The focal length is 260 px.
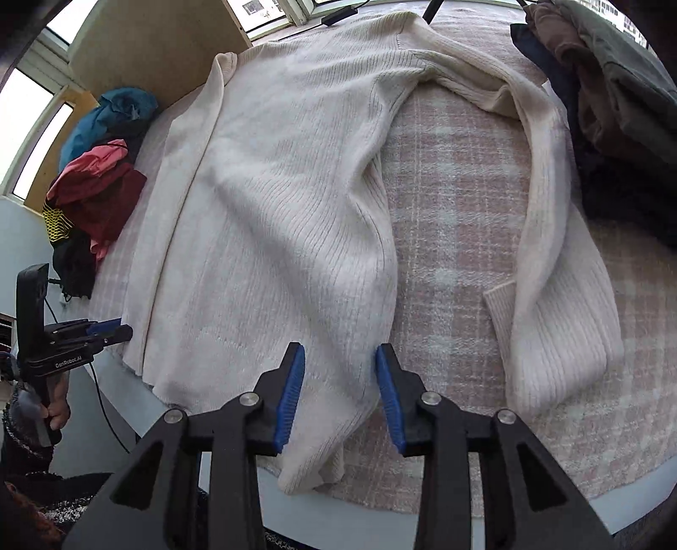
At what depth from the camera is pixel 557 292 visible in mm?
98

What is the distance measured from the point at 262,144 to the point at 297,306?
155 millimetres

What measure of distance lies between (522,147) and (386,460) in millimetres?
212

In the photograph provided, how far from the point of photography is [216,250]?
0.628ft

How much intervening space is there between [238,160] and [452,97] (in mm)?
194

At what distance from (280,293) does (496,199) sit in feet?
0.47

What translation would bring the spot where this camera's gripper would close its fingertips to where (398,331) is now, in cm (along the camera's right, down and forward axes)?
(2.9, -1.0, 0.0)

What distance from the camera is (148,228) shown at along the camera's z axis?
246 millimetres

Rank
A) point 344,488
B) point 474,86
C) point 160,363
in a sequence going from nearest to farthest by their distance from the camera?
point 344,488
point 474,86
point 160,363

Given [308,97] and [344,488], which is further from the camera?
[308,97]

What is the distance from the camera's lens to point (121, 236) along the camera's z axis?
0.30 m

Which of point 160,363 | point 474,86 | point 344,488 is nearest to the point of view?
point 344,488

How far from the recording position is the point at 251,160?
0.667 ft

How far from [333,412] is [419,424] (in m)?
0.07

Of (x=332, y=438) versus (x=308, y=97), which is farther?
(x=308, y=97)

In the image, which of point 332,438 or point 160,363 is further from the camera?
point 160,363

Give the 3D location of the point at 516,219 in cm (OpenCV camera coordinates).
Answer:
(9.8, -3.4, 11.7)

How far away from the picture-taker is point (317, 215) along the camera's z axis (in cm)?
15.6

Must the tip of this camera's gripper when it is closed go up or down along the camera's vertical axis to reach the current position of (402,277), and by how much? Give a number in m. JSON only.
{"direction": "up", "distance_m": 0.038}

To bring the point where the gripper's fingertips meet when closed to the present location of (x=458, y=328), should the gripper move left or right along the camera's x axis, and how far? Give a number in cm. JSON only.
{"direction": "right", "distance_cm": 5.7}

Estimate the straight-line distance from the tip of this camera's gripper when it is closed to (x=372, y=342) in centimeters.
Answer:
1.8

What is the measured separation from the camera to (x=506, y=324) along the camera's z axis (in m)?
0.11

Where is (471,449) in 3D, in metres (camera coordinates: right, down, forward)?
(0.042, 0.053, 0.061)

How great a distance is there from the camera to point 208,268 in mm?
190

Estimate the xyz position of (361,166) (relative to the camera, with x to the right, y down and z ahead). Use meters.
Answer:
(0.014, -0.071, 0.152)

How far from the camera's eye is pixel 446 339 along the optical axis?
0.384ft

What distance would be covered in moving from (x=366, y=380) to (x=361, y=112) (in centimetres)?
18.3
